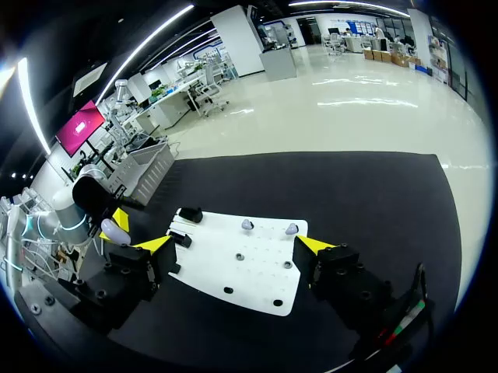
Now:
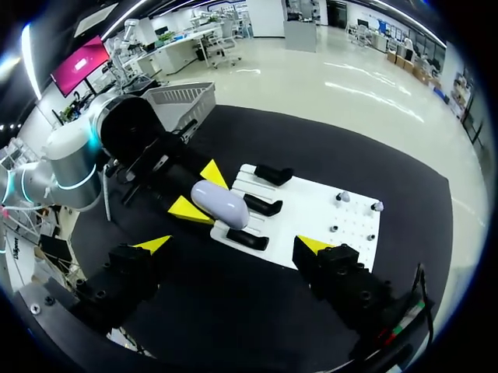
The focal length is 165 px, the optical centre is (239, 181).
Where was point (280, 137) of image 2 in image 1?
[211, 179]
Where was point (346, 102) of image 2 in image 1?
[332, 117]
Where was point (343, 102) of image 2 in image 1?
[329, 119]
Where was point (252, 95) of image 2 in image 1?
[241, 137]
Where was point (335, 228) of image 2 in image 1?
[239, 256]
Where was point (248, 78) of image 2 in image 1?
[237, 120]
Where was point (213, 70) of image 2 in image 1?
[206, 118]
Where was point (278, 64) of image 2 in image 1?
[263, 99]
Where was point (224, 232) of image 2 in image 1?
hidden
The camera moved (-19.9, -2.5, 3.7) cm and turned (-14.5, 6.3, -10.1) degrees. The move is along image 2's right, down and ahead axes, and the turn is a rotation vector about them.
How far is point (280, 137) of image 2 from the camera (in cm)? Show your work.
Match in image 1: (211, 179)
Lens distortion: small
With the camera's turn undone = (211, 179) rotated by (14.5, -6.3, 10.1) degrees = (195, 129)
Shift in x = 195 - 280 = -85 px
Pixels from centre = 195 - 239 = -44 px
Depth = (focal length × move right - pixels from centre × move ahead) / shift = (165 × (-19.9) - (-44) × 3.7) / (-85) = (-3283.5 - (-162.8)) / (-85) = -3120.7 / (-85) = 36.7 cm
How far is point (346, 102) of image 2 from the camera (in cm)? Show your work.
Match in image 1: (332, 117)
Lens distortion: too large to triangulate
Estimated depth ≈ 151.1 cm
